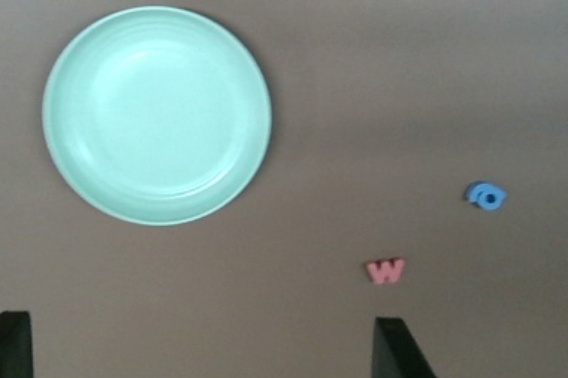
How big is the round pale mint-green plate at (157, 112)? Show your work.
Physical span ≈ 20.2 cm
Edges: (44, 115), (271, 115)
Span in pixels = 271 - 44 = 227 px
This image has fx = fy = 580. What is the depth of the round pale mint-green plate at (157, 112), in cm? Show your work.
Depth = focal length × physical span / span in pixels = 580 × 20.2 / 227 = 51.6 cm
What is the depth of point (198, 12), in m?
0.52
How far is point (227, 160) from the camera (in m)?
0.55
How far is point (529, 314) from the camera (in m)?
0.61
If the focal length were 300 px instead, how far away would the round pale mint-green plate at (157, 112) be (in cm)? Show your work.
Depth = focal length × physical span / span in pixels = 300 × 20.2 / 227 = 26.7 cm
